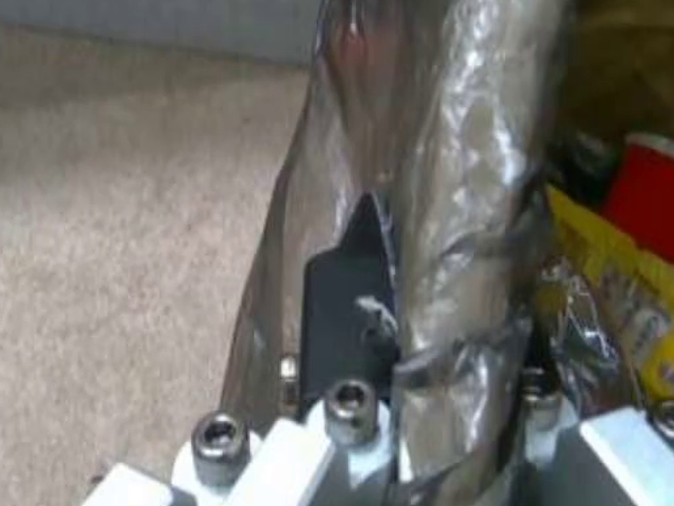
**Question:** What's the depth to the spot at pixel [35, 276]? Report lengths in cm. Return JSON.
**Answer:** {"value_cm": 45.0}

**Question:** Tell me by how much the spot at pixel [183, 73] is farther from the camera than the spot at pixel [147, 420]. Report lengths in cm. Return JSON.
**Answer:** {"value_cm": 13.9}

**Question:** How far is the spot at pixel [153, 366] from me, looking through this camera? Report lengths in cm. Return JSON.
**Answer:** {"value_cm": 42.5}

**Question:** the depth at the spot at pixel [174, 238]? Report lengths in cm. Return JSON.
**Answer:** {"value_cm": 47.2}

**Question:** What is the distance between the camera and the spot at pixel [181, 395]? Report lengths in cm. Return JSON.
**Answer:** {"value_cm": 41.8}

